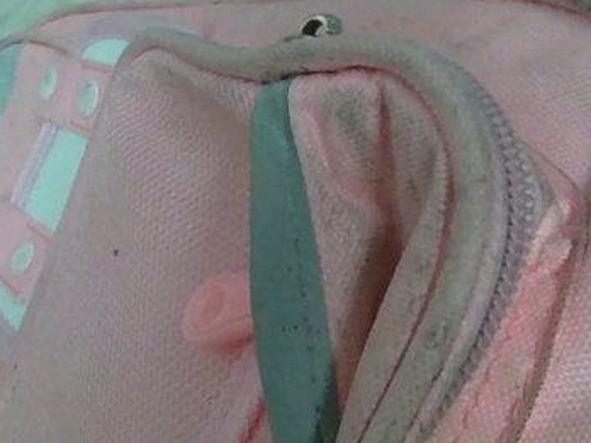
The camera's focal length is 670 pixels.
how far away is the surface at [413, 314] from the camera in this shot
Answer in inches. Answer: 3.0 inches
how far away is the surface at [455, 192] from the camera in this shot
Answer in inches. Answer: 3.3 inches
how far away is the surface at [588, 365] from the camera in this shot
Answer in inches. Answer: 3.2 inches
